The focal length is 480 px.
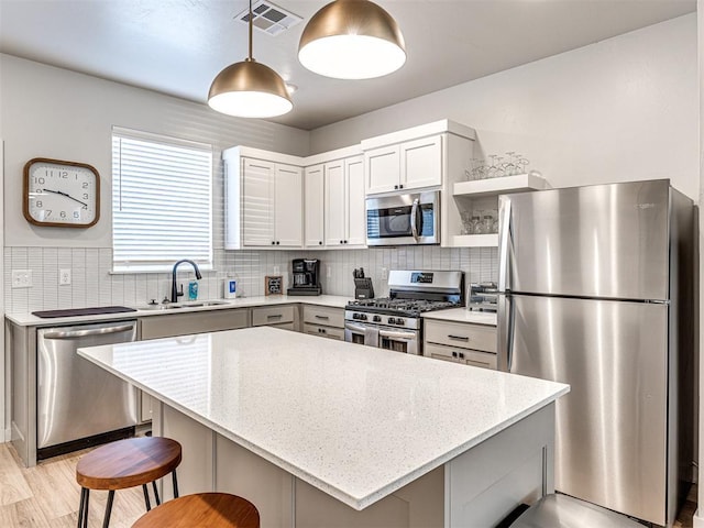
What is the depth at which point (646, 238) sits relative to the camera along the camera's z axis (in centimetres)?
224

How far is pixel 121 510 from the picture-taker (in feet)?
8.12

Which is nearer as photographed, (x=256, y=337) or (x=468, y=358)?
(x=256, y=337)

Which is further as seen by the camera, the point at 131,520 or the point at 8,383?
the point at 8,383

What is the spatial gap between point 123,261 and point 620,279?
3.54 m

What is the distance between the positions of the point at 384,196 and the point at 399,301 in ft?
2.93

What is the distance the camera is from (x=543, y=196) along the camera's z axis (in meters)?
2.60

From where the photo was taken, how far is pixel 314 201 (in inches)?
188

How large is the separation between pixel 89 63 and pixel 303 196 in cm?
213

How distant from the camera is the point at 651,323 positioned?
88.1 inches

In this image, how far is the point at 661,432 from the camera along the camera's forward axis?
2234 millimetres

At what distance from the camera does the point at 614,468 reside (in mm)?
2373

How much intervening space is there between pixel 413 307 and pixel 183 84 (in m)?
2.56

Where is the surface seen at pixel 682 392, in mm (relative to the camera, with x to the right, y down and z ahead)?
(1715, 665, 2477)

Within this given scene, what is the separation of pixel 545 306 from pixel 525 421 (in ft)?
4.26

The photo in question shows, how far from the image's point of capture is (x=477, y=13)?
2785 mm

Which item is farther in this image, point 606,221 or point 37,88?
point 37,88

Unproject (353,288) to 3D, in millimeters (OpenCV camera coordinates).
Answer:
(17, 250, 4820)

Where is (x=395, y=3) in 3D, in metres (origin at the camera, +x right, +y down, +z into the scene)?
(0.24, -1.46, 2.67)

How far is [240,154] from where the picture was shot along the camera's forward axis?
171 inches

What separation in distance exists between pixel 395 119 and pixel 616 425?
122 inches
